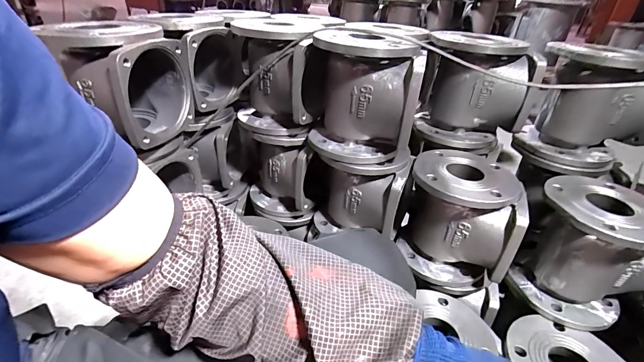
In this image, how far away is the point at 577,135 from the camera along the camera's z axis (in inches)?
24.49

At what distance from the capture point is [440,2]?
1.419m

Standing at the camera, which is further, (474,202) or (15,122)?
(474,202)

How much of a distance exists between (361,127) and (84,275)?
453 millimetres

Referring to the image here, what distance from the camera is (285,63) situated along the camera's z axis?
59.4 cm

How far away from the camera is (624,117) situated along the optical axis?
59.8cm

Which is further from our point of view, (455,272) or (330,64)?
(455,272)

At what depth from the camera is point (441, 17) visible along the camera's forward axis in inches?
62.14

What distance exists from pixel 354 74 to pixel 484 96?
27.0 centimetres

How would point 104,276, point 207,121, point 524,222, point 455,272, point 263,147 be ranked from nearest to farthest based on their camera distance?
point 104,276, point 524,222, point 455,272, point 207,121, point 263,147

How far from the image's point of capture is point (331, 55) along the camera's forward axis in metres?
0.538

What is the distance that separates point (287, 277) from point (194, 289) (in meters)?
0.068

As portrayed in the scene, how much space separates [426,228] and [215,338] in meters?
0.478

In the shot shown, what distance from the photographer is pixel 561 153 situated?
638 millimetres

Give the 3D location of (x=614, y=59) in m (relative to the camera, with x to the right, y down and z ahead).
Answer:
(0.478, -0.199, 0.544)

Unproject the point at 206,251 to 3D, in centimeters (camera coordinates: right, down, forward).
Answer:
(-8.2, 5.0, 23.7)

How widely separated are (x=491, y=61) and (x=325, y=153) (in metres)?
0.335

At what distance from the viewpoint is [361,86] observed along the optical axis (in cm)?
54.3

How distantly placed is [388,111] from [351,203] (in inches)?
7.74

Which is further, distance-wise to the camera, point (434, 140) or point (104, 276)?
point (434, 140)

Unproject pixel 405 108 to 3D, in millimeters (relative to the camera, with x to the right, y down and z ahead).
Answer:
(133, -116, 531)

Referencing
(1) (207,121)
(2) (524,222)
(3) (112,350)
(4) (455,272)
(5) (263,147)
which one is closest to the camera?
(3) (112,350)

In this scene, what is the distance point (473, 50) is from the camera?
55.7 cm
